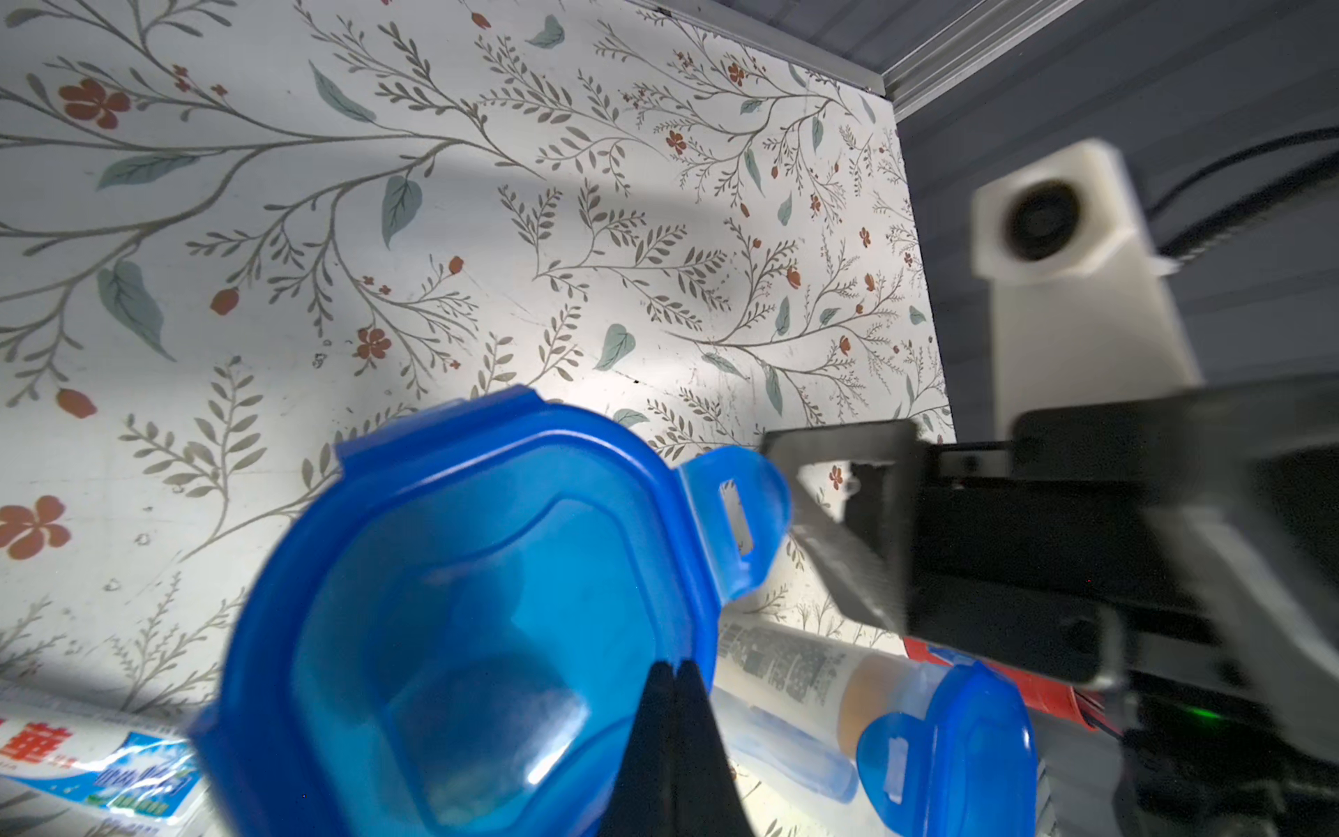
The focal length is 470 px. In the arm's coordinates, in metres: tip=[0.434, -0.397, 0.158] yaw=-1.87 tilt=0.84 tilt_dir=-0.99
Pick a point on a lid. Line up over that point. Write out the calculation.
Lid: pixel (946, 768)
Where the gripper would land: (481, 576)
Gap right in the image ≈ 0.114 m
Gap up in the image ≈ -0.050 m
Image right, in the arm's axes = (cos(yaw), sin(yaw)) = (cos(-1.87), sin(-1.87)) = (-0.295, -0.956)
Image up, in the arm's axes = (-sin(yaw), cos(yaw)) = (0.956, -0.295)
Move = gap right × image right + gap up × image up = 0.114 × (-0.295, -0.956) + (-0.050) × (0.956, -0.295) = (-0.081, -0.094) m
Goal = tip + move = (0.434, -0.397) + (-0.081, -0.094) = (0.353, -0.491) m
Distance to move = √((-0.081)² + (-0.094)²) = 0.124 m
Lined up to begin with (within 0.02 m)? 0.124 ≥ 0.02, so no
